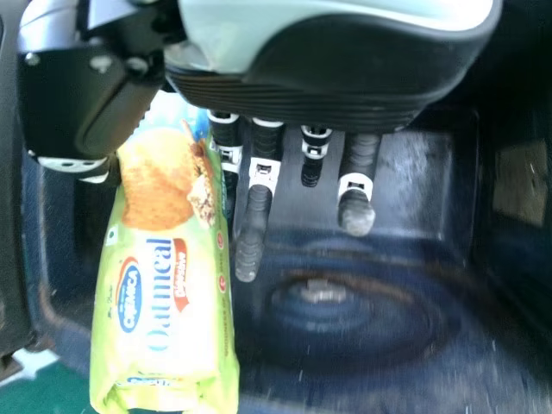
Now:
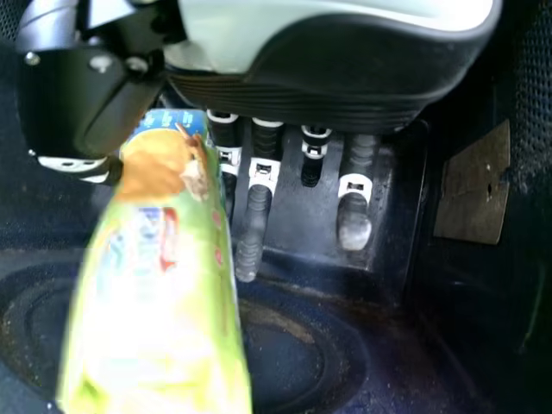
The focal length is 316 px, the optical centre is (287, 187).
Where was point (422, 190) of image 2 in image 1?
[477, 170]
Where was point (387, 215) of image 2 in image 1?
[450, 189]
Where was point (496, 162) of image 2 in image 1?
[537, 165]
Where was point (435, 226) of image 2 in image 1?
[494, 202]
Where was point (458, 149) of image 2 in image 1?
[507, 144]
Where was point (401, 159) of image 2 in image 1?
[457, 140]
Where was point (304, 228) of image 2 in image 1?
[384, 208]
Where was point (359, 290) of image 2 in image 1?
[435, 254]
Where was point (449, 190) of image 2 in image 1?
[502, 175]
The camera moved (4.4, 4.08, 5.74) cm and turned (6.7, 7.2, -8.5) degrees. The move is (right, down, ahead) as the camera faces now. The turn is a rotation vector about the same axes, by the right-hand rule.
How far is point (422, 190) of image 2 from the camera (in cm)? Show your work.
In image 1: (477, 170)
Lens distortion: too large to triangulate
Depth by eye ≈ 26.6 cm
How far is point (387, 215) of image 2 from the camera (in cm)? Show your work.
In image 1: (450, 189)
Lens distortion: too large to triangulate
Depth by eye ≈ 29.0 cm
